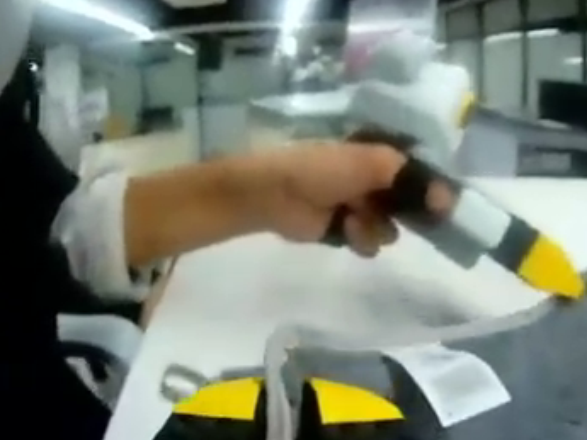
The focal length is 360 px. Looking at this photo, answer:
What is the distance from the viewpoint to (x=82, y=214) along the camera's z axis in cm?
24.7

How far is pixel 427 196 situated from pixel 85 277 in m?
0.25

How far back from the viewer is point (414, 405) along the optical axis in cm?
14.1

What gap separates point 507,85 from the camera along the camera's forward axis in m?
3.97

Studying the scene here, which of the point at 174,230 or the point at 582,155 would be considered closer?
the point at 174,230

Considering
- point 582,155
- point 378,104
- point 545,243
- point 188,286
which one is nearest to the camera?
point 545,243

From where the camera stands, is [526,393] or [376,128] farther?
[376,128]

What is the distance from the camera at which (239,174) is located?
23.1 cm

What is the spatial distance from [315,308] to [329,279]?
0.149ft

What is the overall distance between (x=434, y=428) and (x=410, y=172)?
13.1cm

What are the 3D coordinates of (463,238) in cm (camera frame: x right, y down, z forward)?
(9.1, 1.0, 17.9)

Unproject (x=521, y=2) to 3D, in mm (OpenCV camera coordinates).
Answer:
(2934, -2725, 3303)

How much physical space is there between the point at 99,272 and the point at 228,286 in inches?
4.22

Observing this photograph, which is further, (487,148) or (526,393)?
(487,148)

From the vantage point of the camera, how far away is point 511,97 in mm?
3962

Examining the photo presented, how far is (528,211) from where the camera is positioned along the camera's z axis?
1.482 feet

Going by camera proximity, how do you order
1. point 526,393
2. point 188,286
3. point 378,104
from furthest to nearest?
point 188,286
point 378,104
point 526,393

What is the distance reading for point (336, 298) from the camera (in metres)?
0.28

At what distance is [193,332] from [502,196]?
50.8 centimetres

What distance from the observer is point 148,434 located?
153 millimetres

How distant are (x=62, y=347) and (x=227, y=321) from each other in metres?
0.22

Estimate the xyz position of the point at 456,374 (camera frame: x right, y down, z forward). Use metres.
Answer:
(0.079, 0.074, 0.150)

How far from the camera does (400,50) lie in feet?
0.66
